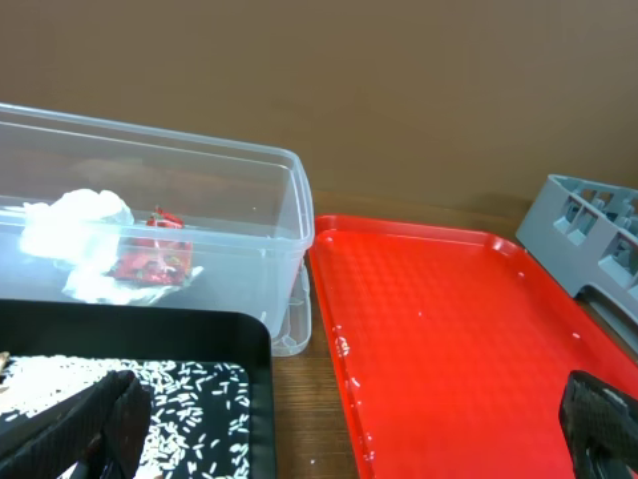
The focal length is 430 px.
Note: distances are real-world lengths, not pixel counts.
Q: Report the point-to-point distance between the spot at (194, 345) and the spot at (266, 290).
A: Approx. 6.4 centimeters
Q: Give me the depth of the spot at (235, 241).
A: Approx. 28.2 centimeters
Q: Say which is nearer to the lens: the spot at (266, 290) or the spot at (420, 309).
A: The spot at (266, 290)
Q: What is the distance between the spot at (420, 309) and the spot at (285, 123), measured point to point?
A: Approx. 31.2 centimeters
